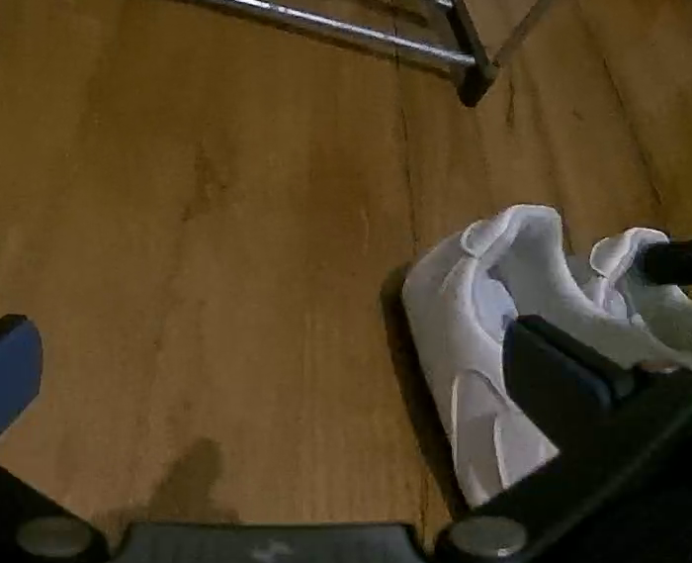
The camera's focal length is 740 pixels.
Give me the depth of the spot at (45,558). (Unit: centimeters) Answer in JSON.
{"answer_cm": 6.1}
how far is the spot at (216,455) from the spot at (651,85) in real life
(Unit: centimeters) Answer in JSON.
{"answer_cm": 68.4}
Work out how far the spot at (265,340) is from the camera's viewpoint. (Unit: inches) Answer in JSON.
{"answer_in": 13.4}
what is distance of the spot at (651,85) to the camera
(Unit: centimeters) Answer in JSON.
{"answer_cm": 77.4}
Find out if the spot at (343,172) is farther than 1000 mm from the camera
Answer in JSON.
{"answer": false}
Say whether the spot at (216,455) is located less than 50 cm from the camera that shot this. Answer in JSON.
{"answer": true}
